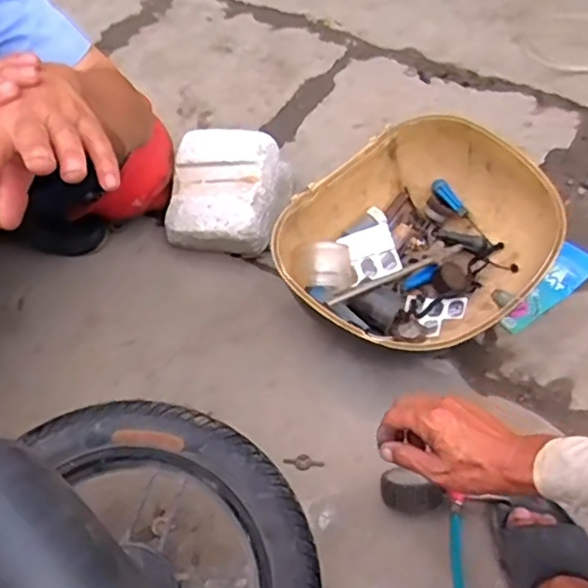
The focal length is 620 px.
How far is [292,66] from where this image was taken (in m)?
1.27

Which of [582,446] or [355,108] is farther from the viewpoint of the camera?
[355,108]

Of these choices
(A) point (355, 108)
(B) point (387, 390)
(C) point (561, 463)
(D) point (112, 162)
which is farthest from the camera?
(A) point (355, 108)

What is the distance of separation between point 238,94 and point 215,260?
16.54 inches

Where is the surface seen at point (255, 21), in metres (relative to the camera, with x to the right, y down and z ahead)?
(-0.086, -0.610, 1.378)

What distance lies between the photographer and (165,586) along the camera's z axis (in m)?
0.57

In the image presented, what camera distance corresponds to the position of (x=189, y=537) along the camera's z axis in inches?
30.56

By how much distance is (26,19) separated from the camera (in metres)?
0.65

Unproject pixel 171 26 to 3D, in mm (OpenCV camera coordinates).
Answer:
(-279, -607, 1401)

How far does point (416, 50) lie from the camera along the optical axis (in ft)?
4.23

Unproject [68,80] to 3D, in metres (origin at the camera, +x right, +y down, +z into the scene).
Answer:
(-0.183, -0.173, 0.501)

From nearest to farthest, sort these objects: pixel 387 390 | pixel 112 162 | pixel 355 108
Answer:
1. pixel 112 162
2. pixel 387 390
3. pixel 355 108

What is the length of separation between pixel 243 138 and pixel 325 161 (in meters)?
0.22

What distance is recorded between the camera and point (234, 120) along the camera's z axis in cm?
123.7

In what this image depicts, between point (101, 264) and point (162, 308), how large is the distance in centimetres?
14.7

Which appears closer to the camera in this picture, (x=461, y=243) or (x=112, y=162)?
(x=112, y=162)

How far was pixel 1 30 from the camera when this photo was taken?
652mm

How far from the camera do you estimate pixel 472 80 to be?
4.070 ft

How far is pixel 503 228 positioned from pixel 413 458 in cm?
50.0

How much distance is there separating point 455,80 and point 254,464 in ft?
3.12

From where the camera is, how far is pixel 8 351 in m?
0.93

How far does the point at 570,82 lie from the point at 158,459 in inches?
41.58

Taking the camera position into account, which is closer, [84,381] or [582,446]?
[582,446]
